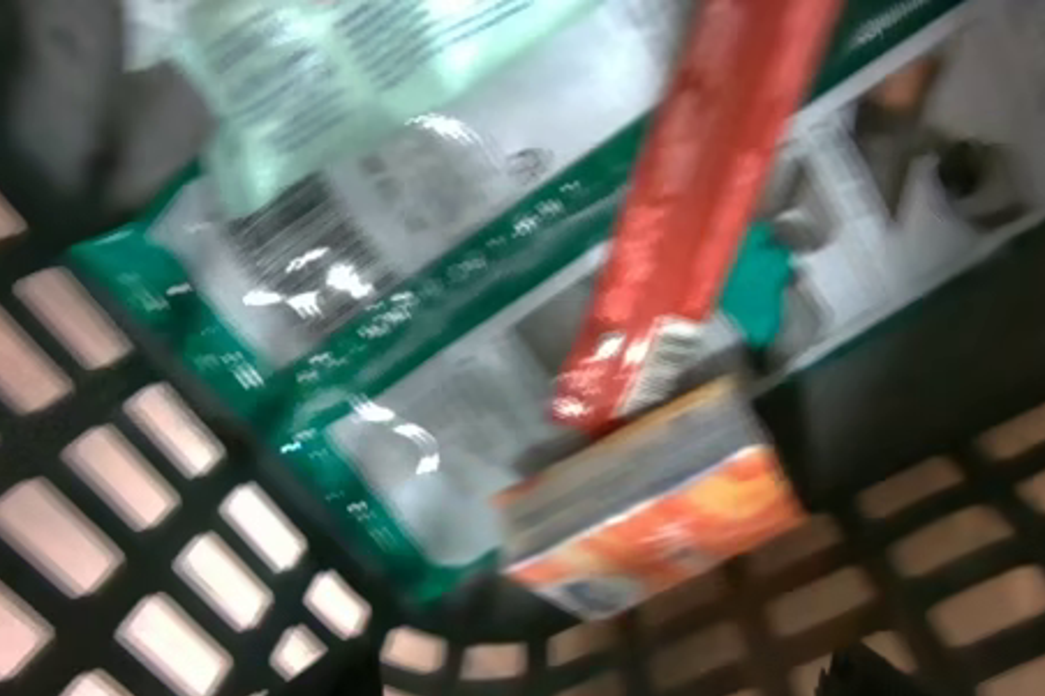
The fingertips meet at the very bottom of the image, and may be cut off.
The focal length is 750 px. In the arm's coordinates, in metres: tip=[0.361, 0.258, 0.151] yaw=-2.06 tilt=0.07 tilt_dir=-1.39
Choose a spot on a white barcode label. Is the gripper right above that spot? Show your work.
White barcode label: at (673, 350)
Spot straight below the gripper: (568, 367)
Error right in the image ≈ 0.028 m
Error up in the image ≈ 0.006 m
Image right, in the arm's axes = (cos(yaw), sin(yaw)) = (cos(-2.06), sin(-2.06)) = (-0.470, -0.883)
Image up, in the arm's axes = (-sin(yaw), cos(yaw)) = (0.883, -0.470)
Move = error right · image right + error up · image up = 0.028 · (-0.470, -0.883) + 0.006 · (0.883, -0.470) = (-0.008, -0.028) m
Target = tip + move = (0.361, 0.258) + (-0.008, -0.028) = (0.353, 0.230) m
Length of the move = √((-0.008)² + (-0.028)²) = 0.029 m
Lined up (within 0.02 m)? 0.029 ≥ 0.02, so no
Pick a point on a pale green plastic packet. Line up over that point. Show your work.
Pale green plastic packet: at (320, 72)
Spot straight below the gripper: (568, 367)
Error right in the image ≈ -0.054 m
Error up in the image ≈ 0.072 m
Image right, in the arm's axes = (cos(yaw), sin(yaw)) = (cos(-2.06), sin(-2.06)) = (-0.470, -0.883)
Image up, in the arm's axes = (-sin(yaw), cos(yaw)) = (0.883, -0.470)
Move = error right · image right + error up · image up = -0.054 · (-0.470, -0.883) + 0.072 · (0.883, -0.470) = (0.089, 0.014) m
Target = tip + move = (0.361, 0.258) + (0.089, 0.014) = (0.450, 0.272) m
Length of the move = √(0.089² + 0.014²) = 0.090 m
Lined up before moving (within 0.02 m)? 0.090 ≥ 0.02, so no
